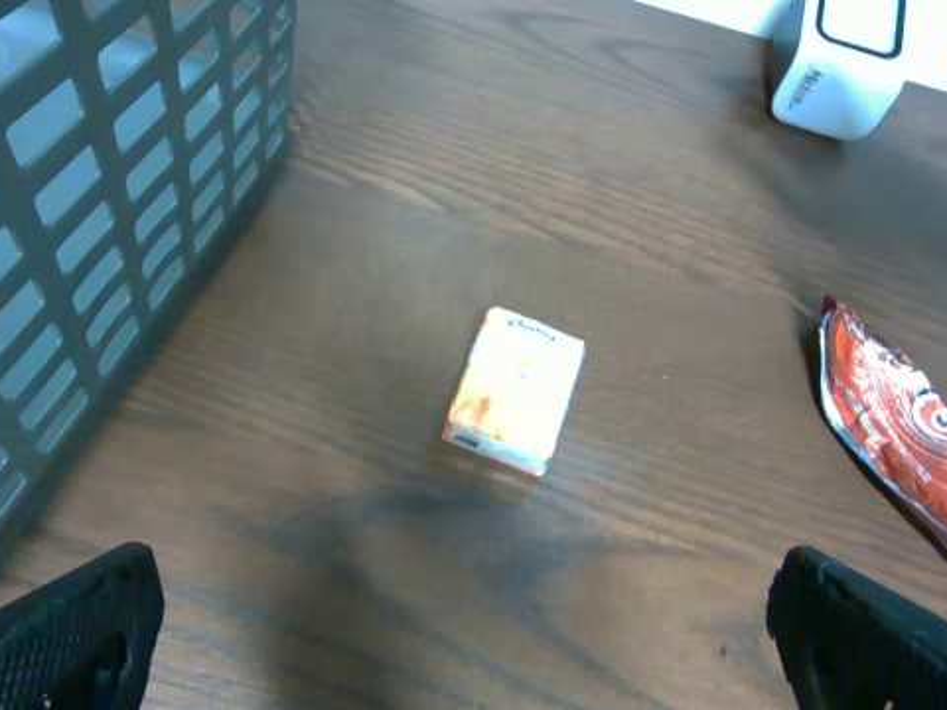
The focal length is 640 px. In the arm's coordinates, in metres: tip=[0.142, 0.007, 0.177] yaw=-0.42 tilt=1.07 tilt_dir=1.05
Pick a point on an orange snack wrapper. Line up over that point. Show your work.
Orange snack wrapper: pixel (888, 417)
Where the gripper would land: below the picture
Offset right in the picture ≈ 0.262 m
Offset up in the picture ≈ 0.141 m
Picture right, in the arm's axes = (cos(yaw), sin(yaw)) = (cos(-0.42), sin(-0.42)) = (0.913, -0.408)
Picture up, in the arm's axes = (-sin(yaw), cos(yaw)) = (0.408, 0.913)
Move = offset right × picture right + offset up × picture up = 0.262 × (0.913, -0.408) + 0.141 × (0.408, 0.913) = (0.297, 0.022) m
Goal = tip + move = (0.142, 0.007) + (0.297, 0.022) = (0.439, 0.029) m
Distance to move = √(0.297² + 0.022²) = 0.298 m
Lined up already (within 0.02 m)? 0.298 ≥ 0.02, so no
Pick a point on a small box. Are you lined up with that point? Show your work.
Small box: pixel (511, 397)
Where the gripper would land: below the picture
Offset right in the picture ≈ 0.055 m
Offset up in the picture ≈ 0.133 m
Picture right, in the arm's axes = (cos(yaw), sin(yaw)) = (cos(-0.42), sin(-0.42)) = (0.913, -0.408)
Picture up, in the arm's axes = (-sin(yaw), cos(yaw)) = (0.408, 0.913)
Move = offset right × picture right + offset up × picture up = 0.055 × (0.913, -0.408) + 0.133 × (0.408, 0.913) = (0.104, 0.099) m
Goal = tip + move = (0.142, 0.007) + (0.104, 0.099) = (0.246, 0.106) m
Distance to move = √(0.104² + 0.099²) = 0.144 m
Lined up (within 0.02 m)? 0.144 ≥ 0.02, so no
